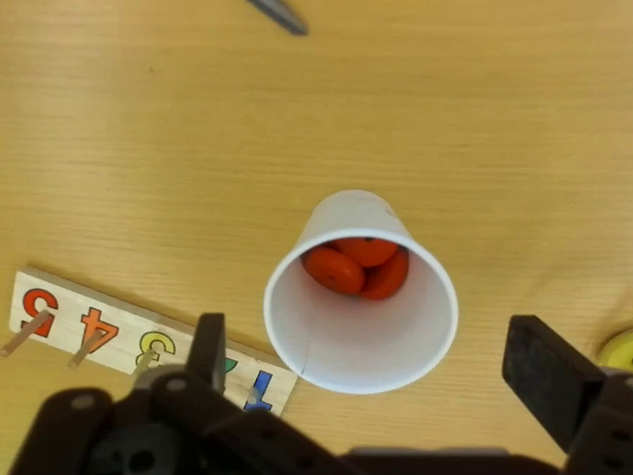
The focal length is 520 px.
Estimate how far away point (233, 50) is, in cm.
30.4
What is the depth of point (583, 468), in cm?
8.3
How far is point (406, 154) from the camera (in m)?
0.317
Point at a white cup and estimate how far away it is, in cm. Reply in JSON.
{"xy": [360, 345], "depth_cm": 29.0}
